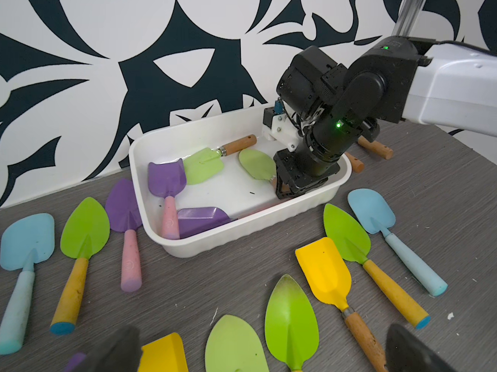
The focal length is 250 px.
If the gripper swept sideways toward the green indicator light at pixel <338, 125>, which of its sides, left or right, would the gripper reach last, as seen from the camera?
Right.
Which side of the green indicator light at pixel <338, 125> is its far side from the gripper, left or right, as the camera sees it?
Right.
